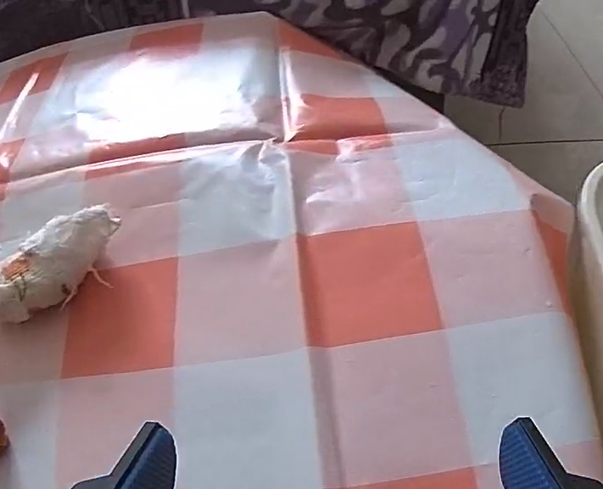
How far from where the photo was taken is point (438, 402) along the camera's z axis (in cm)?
18.4

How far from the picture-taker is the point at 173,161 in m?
0.271

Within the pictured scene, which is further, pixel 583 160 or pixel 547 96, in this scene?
pixel 547 96

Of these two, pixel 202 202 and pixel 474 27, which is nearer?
pixel 202 202

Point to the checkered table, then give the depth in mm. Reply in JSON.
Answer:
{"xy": [349, 279], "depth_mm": 219}

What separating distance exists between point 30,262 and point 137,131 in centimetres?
10.6

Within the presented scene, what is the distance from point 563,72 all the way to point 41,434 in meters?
0.785

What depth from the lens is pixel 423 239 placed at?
8.97 inches

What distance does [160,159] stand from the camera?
27.3 cm

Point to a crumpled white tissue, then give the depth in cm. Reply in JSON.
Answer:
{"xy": [44, 266], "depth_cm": 21.7}

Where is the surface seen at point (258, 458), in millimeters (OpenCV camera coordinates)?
(-17, 79, 181)

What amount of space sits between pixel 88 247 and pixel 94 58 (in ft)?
0.673

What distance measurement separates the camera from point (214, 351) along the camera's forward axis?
0.686 ft

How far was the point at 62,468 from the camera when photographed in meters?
0.187

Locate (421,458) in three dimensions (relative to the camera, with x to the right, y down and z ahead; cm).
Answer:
(4.3, 7.7, 17.3)

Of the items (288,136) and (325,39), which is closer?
(288,136)

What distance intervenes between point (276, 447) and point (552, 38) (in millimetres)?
816

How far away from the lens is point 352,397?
19.0 centimetres

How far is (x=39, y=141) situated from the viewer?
0.298m
